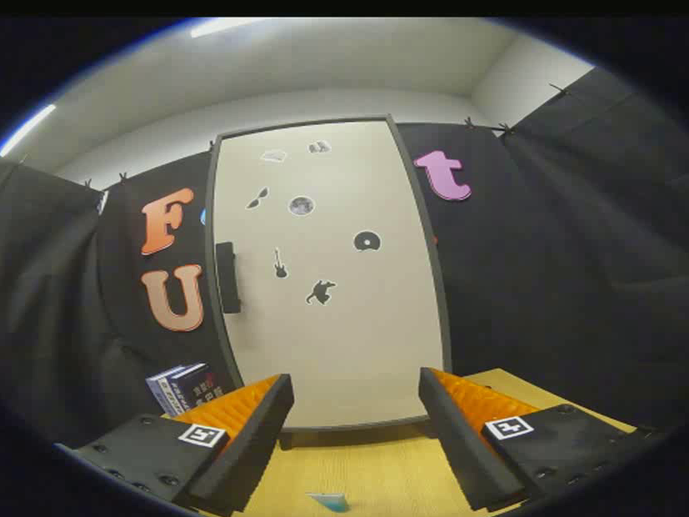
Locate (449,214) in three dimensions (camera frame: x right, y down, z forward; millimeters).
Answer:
(405, -202, 997)

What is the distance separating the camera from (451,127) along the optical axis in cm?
107.0

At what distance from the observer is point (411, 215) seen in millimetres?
479

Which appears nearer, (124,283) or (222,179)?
(222,179)

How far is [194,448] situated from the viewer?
5.7 cm

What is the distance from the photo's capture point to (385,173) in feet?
1.622

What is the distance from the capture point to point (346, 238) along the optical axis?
0.478 m

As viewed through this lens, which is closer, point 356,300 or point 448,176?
point 356,300

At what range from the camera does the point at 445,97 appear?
1.789m

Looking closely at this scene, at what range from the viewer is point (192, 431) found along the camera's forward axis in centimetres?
6.6

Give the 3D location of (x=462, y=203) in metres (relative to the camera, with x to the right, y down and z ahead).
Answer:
(0.467, -0.259, 1.000)

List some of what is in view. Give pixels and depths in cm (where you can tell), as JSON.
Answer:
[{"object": "tall cabinet", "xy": [328, 273], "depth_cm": 47.1}, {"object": "wooden table", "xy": [378, 473]}]

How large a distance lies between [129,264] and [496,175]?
1697 mm

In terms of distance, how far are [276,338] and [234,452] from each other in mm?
415

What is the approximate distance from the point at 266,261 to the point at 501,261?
2.939 ft

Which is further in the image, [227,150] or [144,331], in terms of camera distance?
[144,331]

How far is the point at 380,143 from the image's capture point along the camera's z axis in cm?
50.8

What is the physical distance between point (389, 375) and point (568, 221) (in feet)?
3.214
